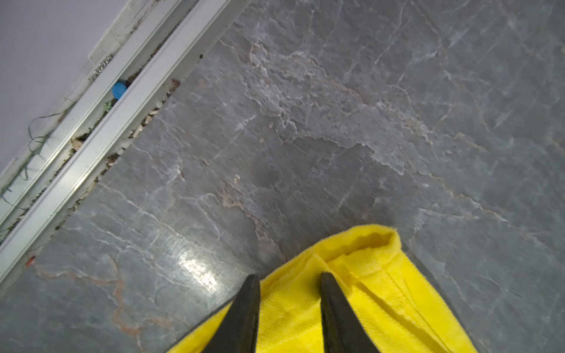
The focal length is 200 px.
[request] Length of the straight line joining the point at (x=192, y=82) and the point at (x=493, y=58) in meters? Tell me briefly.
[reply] That's roughly 0.155 m.
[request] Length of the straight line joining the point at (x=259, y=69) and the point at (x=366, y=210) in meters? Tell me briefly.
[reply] That's roughly 0.087 m.
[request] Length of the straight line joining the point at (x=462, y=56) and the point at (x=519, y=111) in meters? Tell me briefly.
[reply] That's roughly 0.044 m.
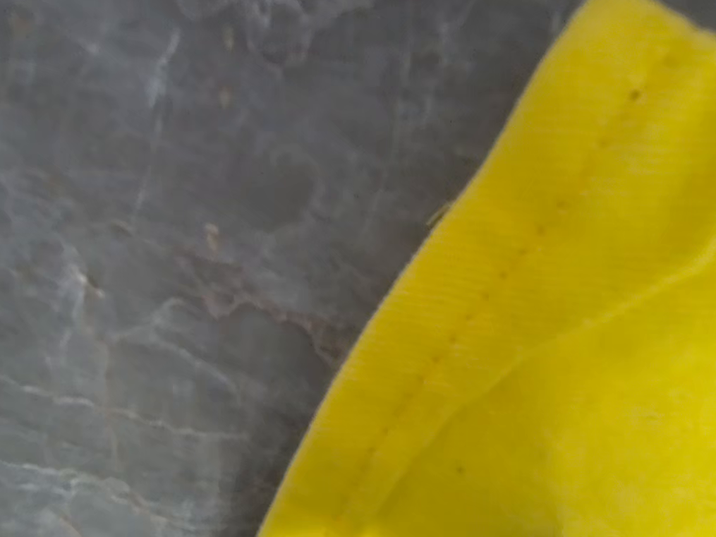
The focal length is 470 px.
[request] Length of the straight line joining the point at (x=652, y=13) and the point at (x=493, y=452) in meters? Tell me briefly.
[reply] That's roughly 0.069 m.
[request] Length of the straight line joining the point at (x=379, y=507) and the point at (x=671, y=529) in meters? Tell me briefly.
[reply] That's roughly 0.054 m.
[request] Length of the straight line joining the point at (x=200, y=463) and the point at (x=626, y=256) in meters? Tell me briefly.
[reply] That's roughly 0.089 m.
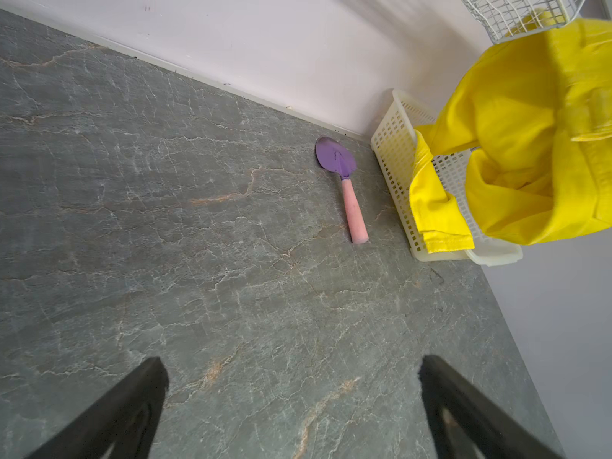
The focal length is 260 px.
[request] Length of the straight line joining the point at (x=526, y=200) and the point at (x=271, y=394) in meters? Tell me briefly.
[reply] That's roughly 0.400 m.
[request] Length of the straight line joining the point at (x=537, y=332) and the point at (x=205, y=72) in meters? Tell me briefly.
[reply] That's roughly 0.832 m.
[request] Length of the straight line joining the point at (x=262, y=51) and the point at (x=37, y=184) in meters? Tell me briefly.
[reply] That's roughly 0.332 m.
